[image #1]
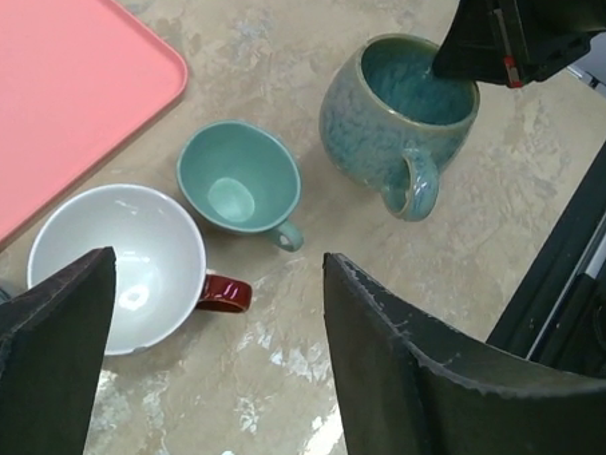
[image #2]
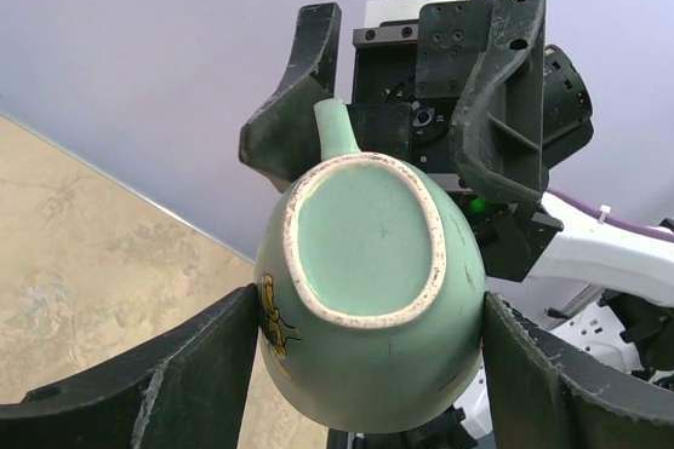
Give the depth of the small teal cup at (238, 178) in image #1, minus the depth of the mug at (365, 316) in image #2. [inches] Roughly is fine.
13 inches
